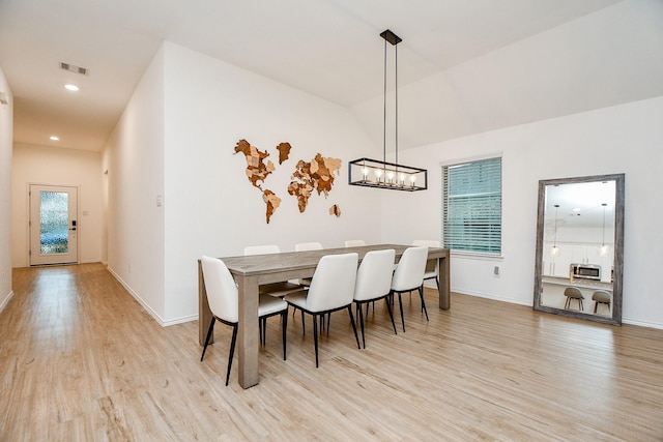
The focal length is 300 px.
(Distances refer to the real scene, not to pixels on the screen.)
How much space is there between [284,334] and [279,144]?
2.79m

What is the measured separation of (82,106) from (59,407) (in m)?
5.06

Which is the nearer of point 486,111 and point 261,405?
point 261,405

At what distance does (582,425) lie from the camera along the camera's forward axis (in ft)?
5.62

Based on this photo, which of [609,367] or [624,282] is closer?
[609,367]

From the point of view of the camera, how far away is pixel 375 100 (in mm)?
4941

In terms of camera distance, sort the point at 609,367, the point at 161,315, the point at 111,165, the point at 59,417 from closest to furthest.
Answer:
the point at 59,417 → the point at 609,367 → the point at 161,315 → the point at 111,165

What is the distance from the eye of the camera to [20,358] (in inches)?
98.0

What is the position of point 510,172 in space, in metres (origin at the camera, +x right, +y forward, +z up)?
(2.57, 4.36, 0.70)

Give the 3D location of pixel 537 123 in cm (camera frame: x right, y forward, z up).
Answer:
(278, 410, 132)

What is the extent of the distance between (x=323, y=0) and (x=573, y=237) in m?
3.92

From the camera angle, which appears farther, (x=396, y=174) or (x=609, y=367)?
(x=396, y=174)

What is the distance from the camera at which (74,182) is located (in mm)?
7734

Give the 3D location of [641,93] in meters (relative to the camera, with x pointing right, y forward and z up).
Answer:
(3.40, 3.32, 1.40)

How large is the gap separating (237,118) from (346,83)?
1657 millimetres

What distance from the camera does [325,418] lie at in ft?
5.81

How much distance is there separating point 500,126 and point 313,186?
2896mm

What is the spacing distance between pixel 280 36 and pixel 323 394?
342cm

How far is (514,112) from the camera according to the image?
4113 millimetres

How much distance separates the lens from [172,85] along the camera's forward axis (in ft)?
11.1

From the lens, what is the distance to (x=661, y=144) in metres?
3.28

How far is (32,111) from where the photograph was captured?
206 inches

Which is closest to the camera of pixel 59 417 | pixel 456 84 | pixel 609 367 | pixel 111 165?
pixel 59 417
